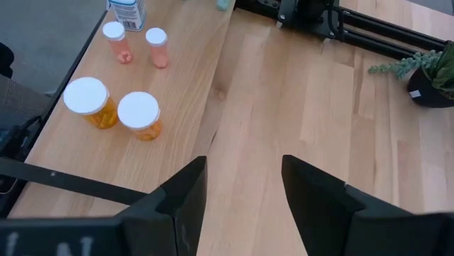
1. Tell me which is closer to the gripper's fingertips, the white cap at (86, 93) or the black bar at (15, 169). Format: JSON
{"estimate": "black bar"}
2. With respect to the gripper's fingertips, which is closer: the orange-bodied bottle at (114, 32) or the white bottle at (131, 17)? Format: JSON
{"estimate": "orange-bodied bottle"}
